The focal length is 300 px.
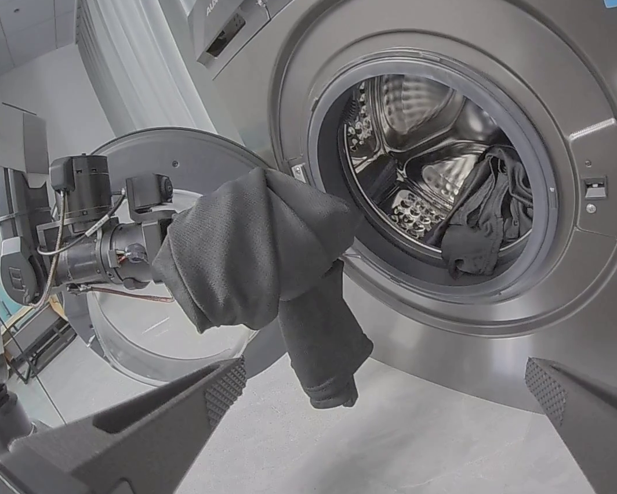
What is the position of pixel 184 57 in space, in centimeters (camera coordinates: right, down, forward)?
(-59.9, -82.2, 119.4)

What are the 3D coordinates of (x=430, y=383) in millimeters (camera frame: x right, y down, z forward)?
(256, 312, 607)

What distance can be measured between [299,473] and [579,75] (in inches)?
31.12

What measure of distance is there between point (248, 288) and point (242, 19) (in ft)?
1.10

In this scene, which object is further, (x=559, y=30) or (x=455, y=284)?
(x=455, y=284)

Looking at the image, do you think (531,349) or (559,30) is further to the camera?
(531,349)

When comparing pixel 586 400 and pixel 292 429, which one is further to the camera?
pixel 292 429

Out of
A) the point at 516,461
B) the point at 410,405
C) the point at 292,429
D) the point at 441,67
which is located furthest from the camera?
the point at 292,429

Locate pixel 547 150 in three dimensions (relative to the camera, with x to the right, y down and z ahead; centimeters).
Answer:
(18.8, -7.5, 18.4)

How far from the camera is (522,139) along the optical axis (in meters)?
0.19

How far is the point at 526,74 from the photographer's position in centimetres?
16.1

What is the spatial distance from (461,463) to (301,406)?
1.380ft

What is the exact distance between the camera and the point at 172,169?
409 millimetres

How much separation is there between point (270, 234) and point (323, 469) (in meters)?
0.60

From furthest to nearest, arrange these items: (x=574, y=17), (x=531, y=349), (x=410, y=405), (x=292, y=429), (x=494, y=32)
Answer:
(x=292, y=429), (x=410, y=405), (x=531, y=349), (x=494, y=32), (x=574, y=17)

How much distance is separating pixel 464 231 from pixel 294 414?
2.026ft

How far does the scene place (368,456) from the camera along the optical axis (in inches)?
21.52

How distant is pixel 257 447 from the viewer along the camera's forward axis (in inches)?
27.59

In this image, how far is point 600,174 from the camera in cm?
15.9

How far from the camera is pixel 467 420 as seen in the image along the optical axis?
0.49 meters

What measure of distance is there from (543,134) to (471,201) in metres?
0.25

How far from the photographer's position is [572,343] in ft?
0.87

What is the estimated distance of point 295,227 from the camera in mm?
208
